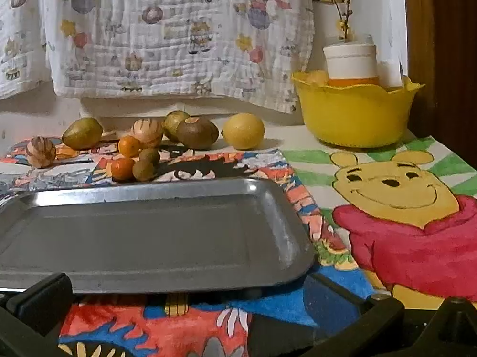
1. Does the left half of the photo contain more or less of the yellow bowl near (356, 116) than the right half? Answer in JSON.
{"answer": "less"}
2. Which vertical edge of the frame is the closest one to the yellow bowl near (356, 116), left or right? Answer in JSON.
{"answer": "right"}
